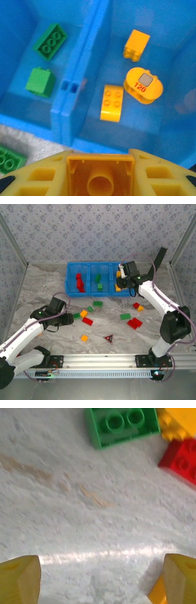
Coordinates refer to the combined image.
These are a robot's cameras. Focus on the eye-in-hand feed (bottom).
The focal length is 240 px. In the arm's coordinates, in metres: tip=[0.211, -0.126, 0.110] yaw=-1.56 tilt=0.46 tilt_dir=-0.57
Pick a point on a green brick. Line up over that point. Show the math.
Green brick: pixel (122, 423)
Where the gripper would land: (68, 515)
Offset right in the image ≈ 0.036 m
Offset up in the image ≈ 0.069 m
Image right, in the arm's axes = (cos(yaw), sin(yaw)) = (cos(-1.56), sin(-1.56)) = (0.011, -1.000)
Image up, in the arm's axes = (-sin(yaw), cos(yaw)) = (1.000, 0.011)
Move = offset right · image right + offset up · image up = 0.036 · (0.011, -1.000) + 0.069 · (1.000, 0.011) = (0.069, -0.035) m
Target = tip + move = (0.211, -0.126) + (0.069, -0.035) = (0.280, -0.161) m
Length of the move = √(0.069² + (-0.035)²) = 0.077 m
Lined up already (within 0.02 m)? 0.077 ≥ 0.02, so no
